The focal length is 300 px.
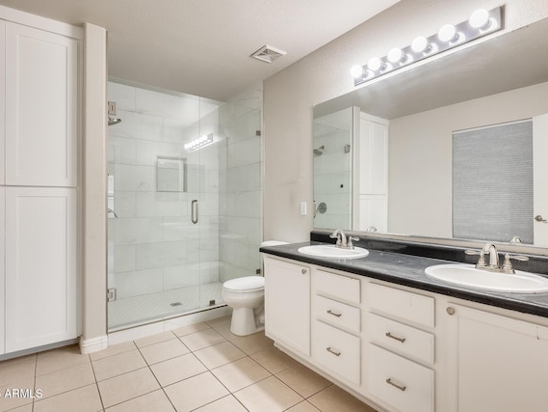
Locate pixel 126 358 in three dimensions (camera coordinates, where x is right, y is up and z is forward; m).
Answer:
(-1.07, -1.11, 2.19)

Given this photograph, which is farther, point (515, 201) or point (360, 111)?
point (360, 111)

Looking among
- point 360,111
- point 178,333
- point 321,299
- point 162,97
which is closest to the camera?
point 321,299

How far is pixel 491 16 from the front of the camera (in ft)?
4.85

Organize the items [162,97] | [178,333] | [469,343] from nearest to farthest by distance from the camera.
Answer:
[469,343], [178,333], [162,97]

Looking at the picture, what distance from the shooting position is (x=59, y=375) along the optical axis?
197cm

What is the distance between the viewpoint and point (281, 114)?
113 inches

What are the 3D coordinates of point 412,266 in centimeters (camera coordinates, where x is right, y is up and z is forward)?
(72, -32, 152)

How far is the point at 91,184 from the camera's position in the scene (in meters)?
2.24

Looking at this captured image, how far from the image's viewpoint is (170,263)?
11.4 ft

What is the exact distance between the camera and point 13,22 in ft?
6.67

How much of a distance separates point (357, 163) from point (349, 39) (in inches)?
37.3

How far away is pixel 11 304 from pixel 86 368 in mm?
663

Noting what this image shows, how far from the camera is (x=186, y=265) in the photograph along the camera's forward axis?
11.6 ft

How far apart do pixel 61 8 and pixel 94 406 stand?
8.17ft

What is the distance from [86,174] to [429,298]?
235 centimetres

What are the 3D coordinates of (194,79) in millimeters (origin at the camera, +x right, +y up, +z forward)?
(-814, 1290, 3052)

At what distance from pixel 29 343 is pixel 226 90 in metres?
2.81

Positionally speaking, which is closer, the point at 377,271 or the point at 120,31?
the point at 377,271

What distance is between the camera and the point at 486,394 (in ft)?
3.49

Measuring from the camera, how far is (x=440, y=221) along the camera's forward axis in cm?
172

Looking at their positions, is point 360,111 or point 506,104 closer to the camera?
point 506,104

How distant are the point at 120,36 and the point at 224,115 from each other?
1.42 m
